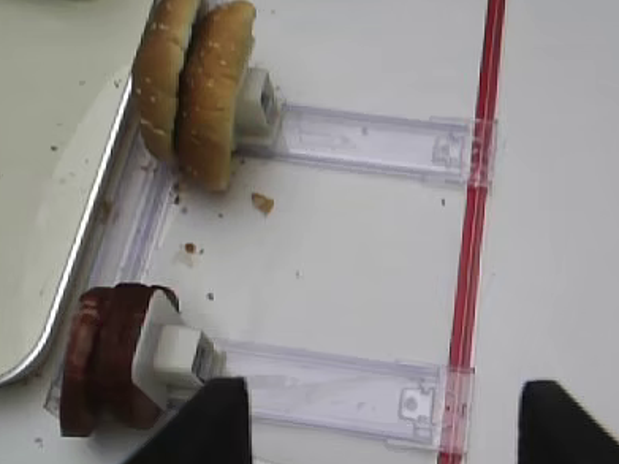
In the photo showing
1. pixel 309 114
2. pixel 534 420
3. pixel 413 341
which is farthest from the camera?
pixel 309 114

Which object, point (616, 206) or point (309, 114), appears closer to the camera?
point (616, 206)

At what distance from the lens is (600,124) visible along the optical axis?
0.404 meters

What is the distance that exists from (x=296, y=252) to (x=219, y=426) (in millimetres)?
287

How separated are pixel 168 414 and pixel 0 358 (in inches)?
3.43

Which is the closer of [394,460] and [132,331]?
[132,331]

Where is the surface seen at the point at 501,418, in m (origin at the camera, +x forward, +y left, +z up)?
(0.345, -0.087, -0.085)

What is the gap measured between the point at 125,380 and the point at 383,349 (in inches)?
4.64

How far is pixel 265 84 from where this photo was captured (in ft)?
1.264

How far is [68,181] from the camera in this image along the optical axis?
1.357 feet

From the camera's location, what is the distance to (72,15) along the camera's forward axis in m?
0.460

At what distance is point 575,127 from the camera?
0.404 metres

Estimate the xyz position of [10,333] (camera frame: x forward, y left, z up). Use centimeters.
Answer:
(38.1, 13.9, -4.7)

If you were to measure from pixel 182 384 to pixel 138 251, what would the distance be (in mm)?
88

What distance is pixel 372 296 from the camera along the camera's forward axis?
37.5cm

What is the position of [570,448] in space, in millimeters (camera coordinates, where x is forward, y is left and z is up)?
(91, -31, -26)

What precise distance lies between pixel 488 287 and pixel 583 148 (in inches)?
3.79

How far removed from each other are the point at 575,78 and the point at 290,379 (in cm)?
22.6

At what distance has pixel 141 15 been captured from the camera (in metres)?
0.458

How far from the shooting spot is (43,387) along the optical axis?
37.0cm

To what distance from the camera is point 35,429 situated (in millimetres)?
363

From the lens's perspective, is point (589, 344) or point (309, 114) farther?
point (309, 114)

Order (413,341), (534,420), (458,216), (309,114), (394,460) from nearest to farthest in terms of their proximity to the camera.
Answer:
(534,420) < (394,460) < (413,341) < (458,216) < (309,114)
